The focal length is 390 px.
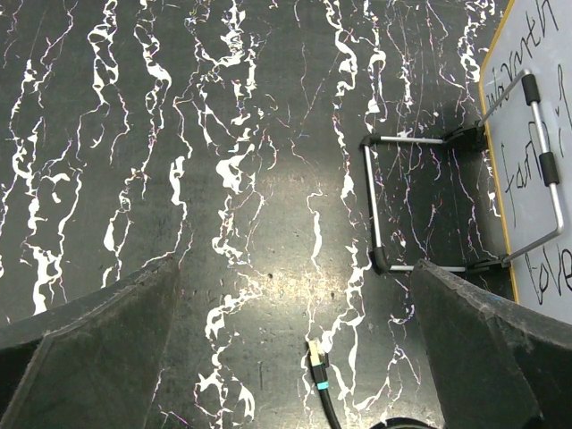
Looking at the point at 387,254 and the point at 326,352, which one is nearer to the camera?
the point at 326,352

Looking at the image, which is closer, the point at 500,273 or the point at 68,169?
the point at 68,169

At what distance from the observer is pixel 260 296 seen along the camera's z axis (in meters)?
0.368

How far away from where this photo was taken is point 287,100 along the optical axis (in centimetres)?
43.8

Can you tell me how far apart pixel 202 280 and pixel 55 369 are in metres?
0.294

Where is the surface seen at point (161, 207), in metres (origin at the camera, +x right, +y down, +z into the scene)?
(-0.121, -0.006, 0.381)

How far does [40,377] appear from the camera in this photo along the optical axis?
0.070 m

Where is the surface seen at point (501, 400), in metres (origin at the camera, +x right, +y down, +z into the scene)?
(0.047, 0.041, 0.081)

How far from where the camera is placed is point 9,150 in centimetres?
37.7

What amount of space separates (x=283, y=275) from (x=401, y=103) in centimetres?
25.4

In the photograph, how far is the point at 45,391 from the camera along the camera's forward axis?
71 mm

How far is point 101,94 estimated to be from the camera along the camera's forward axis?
1.339ft

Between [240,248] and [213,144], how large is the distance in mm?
116

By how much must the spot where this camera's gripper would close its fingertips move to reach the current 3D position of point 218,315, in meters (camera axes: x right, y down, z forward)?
(-0.065, 0.074, 0.208)

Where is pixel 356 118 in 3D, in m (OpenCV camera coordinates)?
(0.082, -0.111, 0.444)

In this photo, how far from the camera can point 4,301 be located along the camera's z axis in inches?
13.26

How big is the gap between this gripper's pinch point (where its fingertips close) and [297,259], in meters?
0.236

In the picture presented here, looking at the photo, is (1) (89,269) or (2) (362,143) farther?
(2) (362,143)

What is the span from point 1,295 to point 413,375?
0.379m

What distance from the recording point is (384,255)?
39.1 centimetres

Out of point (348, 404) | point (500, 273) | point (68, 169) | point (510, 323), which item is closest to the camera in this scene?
point (510, 323)

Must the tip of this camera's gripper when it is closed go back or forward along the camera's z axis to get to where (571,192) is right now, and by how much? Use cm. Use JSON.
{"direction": "forward", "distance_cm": 9.9}

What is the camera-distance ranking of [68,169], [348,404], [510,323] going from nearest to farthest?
[510,323]
[348,404]
[68,169]

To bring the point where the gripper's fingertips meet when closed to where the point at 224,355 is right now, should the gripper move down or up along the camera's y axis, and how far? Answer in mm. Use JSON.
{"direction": "down", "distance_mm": 107}

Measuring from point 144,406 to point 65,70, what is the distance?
40.7cm

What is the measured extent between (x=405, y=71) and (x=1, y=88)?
1.459 feet

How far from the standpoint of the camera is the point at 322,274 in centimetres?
38.2
